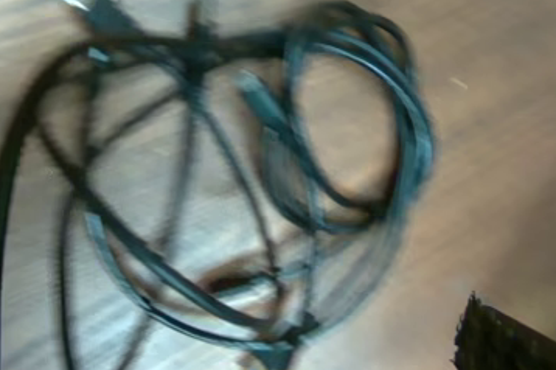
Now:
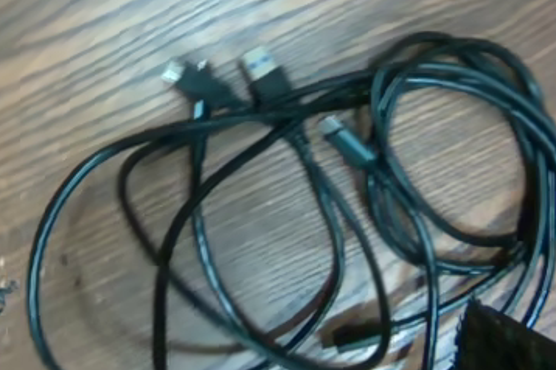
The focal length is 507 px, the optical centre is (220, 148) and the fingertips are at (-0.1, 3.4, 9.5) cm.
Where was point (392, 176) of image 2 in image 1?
[297, 139]
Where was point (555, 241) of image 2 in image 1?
[412, 210]
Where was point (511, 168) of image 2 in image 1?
[382, 142]
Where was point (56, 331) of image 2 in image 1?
out of view
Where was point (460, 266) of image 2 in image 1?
[331, 225]
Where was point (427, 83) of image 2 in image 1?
[336, 52]
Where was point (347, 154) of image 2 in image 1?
[261, 114]
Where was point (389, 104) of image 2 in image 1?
[304, 68]
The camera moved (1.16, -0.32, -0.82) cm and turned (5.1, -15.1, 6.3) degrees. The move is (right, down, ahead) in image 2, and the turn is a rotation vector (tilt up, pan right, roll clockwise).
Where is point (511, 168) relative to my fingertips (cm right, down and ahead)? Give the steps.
Same point in image 1: (382, 142)
Lens distortion: small
Corrected for the turn = (382, 142) rotated by (-5.1, 15.1, -6.3) degrees = (548, 161)
Disparity in x = 548 − 511 = 37 px
Pixels from centre = 548 − 220 = 328 px
Depth = (focal length × move right − pixels from centre × move ahead) ÷ disparity = (507 × 1.16 − 328 × (-0.82)) ÷ 37 = (588.12 − (-268.96)) ÷ 37 = 857.08 ÷ 37 = 23.2 cm
Right of the camera ≈ 13.5 cm
Down from the camera ≈ 0.9 cm
From the fingertips = (right, down, depth) − fingertips = (13.5, 0.9, 23.2) − (-0.1, 3.4, 9.5) = (13.6, -2.5, 13.7) cm
Would closing now pinch that exact spot? no
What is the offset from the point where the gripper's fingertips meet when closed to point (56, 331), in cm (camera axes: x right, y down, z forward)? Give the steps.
Same point in image 1: out of view, so can't triangulate
Estimated depth ≈ 24.1 cm
Right of the camera = (x − centre x) × depth ÷ focal length = (56 − 220) × 24.1 ÷ 507 = -7.8 cm
Down from the camera = (y − centre y) × depth ÷ focal length = (331 − 148) × 24.1 ÷ 507 = 8.7 cm
From the fingertips = (right, down, depth) − fingertips = (-7.8, 8.7, 24.1) − (-0.1, 3.4, 9.5) = (-7.7, 5.3, 14.6) cm
Would closing now pinch that exact spot? no
